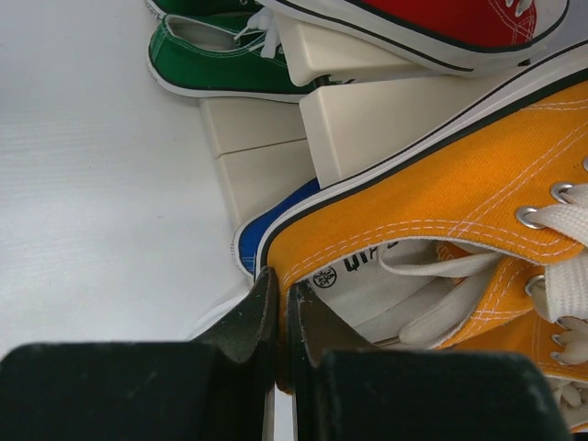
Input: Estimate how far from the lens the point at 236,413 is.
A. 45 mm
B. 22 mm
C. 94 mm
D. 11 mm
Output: A. 45 mm
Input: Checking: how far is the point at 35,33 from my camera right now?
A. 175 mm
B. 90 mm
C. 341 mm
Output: C. 341 mm
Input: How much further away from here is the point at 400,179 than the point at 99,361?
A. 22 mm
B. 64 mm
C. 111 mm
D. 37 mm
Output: C. 111 mm
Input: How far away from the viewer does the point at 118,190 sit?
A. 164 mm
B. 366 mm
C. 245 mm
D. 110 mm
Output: B. 366 mm
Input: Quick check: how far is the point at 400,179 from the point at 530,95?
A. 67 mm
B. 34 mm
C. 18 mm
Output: A. 67 mm
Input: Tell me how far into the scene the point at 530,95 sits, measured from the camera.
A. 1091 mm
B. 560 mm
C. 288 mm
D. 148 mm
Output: D. 148 mm
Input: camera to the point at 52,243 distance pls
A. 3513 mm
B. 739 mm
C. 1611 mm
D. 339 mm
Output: D. 339 mm
